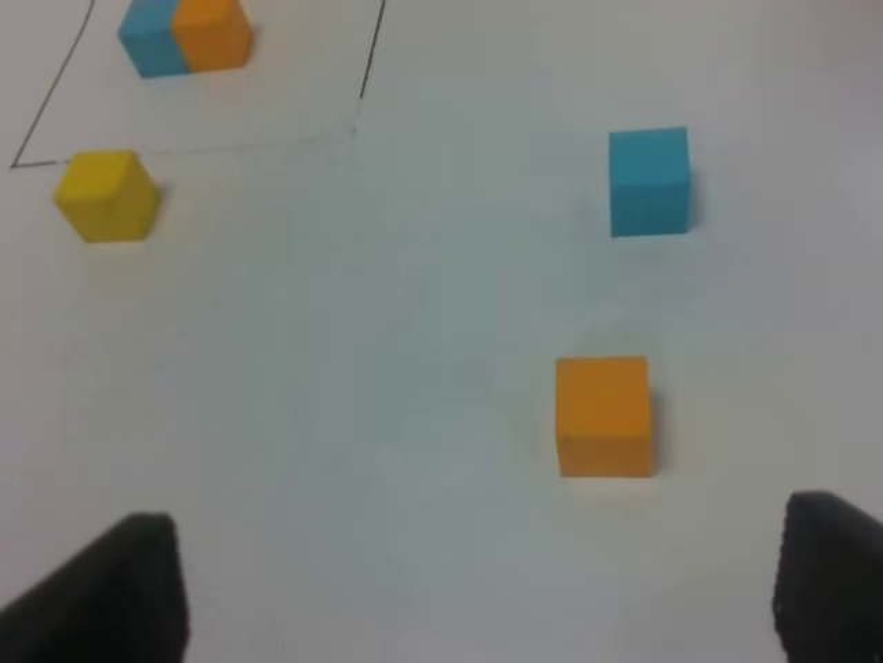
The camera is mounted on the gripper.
Compared with the jaws, the small matte yellow cube at <105, 194> is off to the left.
The axial distance from the jaws to the small matte yellow cube at <105, 194> is 15 in.
